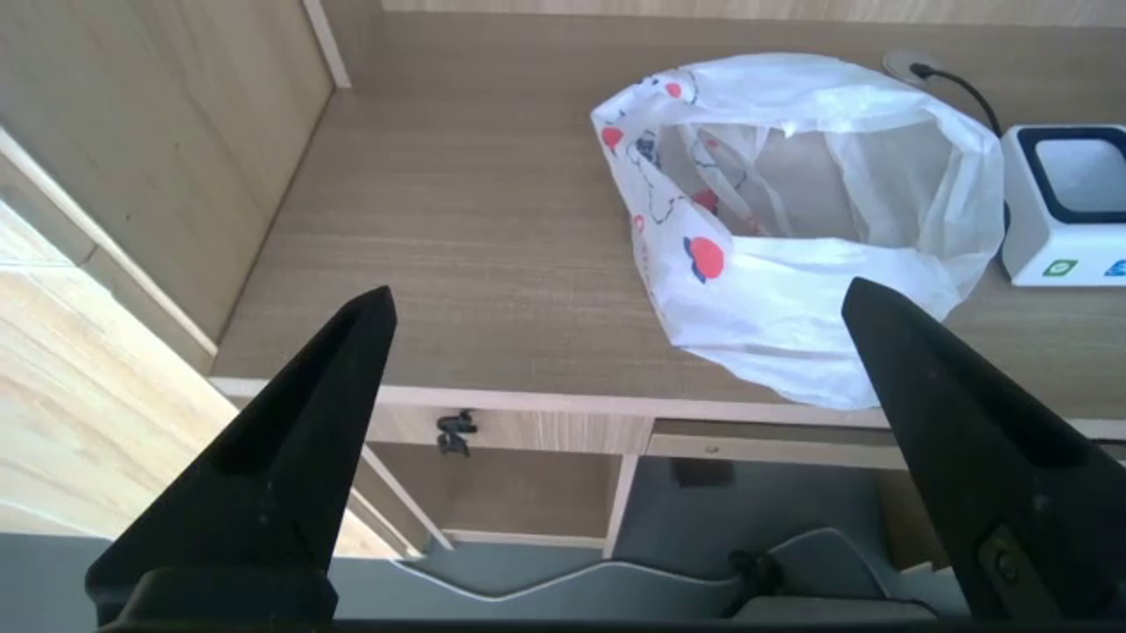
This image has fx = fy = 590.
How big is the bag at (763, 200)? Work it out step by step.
True span ≈ 29.2 cm
Edge pixels: (592, 115), (961, 299)
Apparent span = sqrt((961 - 592)^2 + (299 - 115)^2) = 412 px
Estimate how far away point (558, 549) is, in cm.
101.7
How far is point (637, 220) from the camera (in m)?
0.400
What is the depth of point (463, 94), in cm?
57.6
